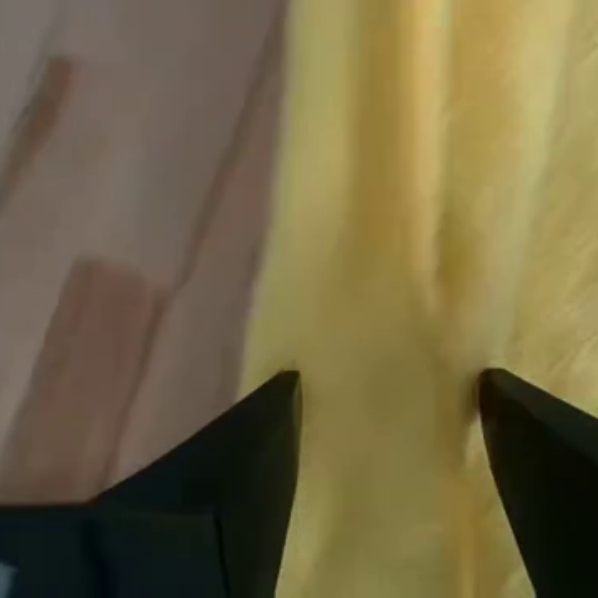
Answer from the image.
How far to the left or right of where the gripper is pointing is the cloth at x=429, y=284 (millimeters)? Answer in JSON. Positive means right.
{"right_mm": 12}

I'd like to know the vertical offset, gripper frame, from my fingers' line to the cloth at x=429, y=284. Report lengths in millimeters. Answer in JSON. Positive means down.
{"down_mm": -9}

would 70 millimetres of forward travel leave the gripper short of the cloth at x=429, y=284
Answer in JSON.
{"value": false}

